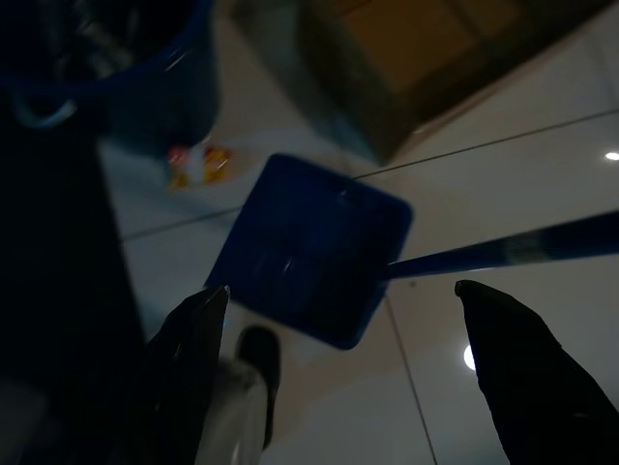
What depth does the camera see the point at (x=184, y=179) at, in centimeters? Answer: I'd say 65.0 centimeters.
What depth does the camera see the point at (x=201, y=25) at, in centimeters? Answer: I'd say 43.8 centimeters.
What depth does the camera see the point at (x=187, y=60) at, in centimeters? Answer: I'd say 45.7 centimeters.
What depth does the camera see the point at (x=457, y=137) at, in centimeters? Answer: I'd say 72.6 centimeters.
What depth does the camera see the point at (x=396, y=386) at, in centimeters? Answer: I'd say 64.0 centimeters.
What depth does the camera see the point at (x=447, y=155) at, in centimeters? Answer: I'd say 71.7 centimeters.
